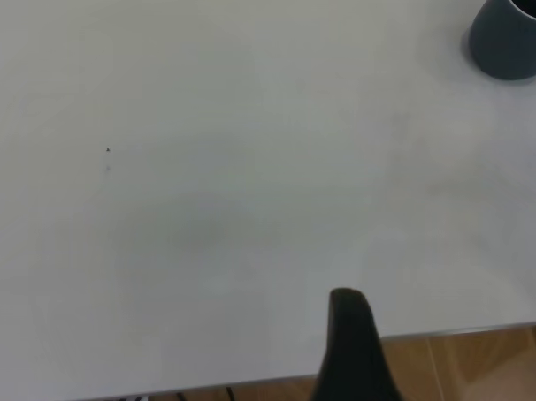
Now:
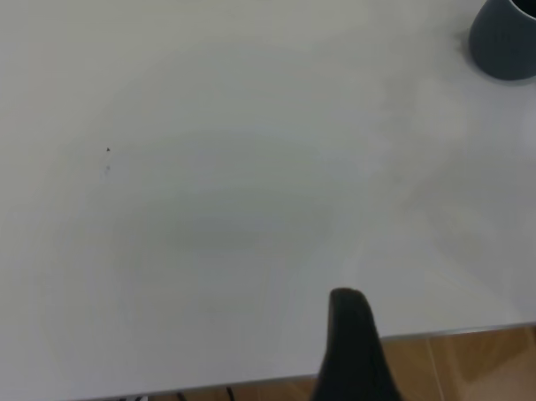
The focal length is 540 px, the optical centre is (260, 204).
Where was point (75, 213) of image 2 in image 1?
[76, 213]
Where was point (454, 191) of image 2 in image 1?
[454, 191]
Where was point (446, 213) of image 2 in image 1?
[446, 213]
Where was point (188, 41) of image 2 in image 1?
[189, 42]
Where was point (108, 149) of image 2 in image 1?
[107, 149]
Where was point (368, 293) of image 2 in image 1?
[368, 293]
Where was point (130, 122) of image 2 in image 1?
[130, 122]
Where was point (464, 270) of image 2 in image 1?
[465, 270]
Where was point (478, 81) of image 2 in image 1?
[478, 81]
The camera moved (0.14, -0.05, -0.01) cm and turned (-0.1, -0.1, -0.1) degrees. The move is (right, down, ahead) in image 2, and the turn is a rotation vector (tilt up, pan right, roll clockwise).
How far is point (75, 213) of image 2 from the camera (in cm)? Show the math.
In image 1: (76, 213)
Lens distortion: small
Corrected for the turn = (76, 213) rotated by (0.1, 0.1, 0.1) degrees = (77, 212)
Parallax in x = 77 - 75 = 2 px, too small to triangulate
Depth by eye: about 51.1 cm
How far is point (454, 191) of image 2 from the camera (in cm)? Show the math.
In image 1: (454, 191)
Lens distortion: small
Corrected for the turn = (454, 191) rotated by (0.1, 0.1, 0.1) degrees = (455, 190)
Parallax in x = 455 - 454 = 1 px, too small to triangulate
Depth by eye: about 53.5 cm
